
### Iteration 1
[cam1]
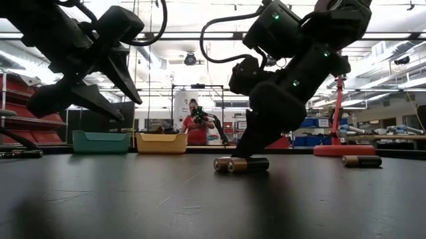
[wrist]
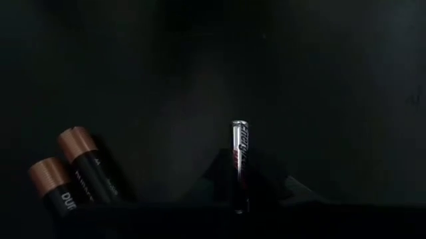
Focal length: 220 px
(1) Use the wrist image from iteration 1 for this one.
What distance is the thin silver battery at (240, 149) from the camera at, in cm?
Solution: roughly 8.6 cm

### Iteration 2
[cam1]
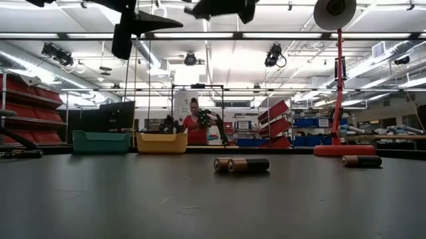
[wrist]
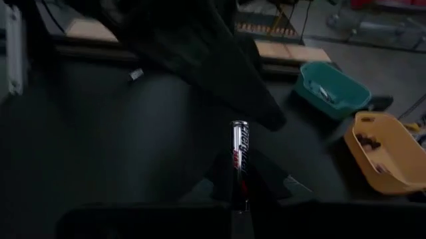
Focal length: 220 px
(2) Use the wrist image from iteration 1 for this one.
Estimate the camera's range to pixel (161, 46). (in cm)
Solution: roughly 11.0 cm
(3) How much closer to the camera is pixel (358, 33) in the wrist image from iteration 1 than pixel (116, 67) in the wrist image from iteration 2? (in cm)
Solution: 36.9 cm

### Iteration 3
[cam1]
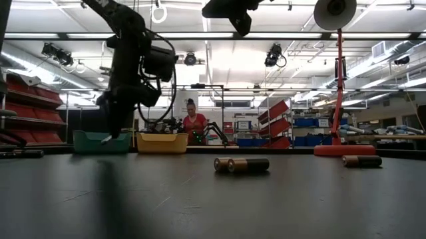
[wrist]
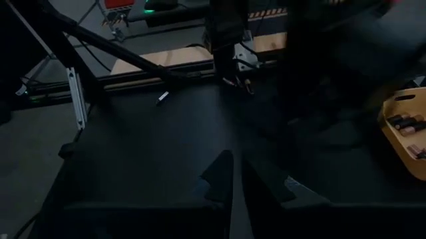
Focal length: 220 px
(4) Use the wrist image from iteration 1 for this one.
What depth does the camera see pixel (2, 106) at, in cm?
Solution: roughly 10.3 cm
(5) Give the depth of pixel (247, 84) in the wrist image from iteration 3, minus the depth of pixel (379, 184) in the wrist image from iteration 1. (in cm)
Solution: 44.3 cm
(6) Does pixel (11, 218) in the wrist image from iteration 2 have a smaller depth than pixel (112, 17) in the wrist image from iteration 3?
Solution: yep
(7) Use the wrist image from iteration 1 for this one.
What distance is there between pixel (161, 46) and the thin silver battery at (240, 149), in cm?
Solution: roughly 6.6 cm
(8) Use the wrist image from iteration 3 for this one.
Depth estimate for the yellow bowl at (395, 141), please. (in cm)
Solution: roughly 34.8 cm
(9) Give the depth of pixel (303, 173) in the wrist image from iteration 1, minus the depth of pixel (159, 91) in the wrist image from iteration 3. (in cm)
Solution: -48.4 cm
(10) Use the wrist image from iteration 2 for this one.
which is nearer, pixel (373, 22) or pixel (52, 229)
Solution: pixel (52, 229)
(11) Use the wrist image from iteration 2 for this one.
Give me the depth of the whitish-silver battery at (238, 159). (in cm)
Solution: roughly 9.4 cm
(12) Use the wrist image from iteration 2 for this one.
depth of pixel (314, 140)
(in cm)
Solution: roughly 44.2 cm
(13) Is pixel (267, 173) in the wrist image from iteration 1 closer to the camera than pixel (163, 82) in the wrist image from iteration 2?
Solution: yep
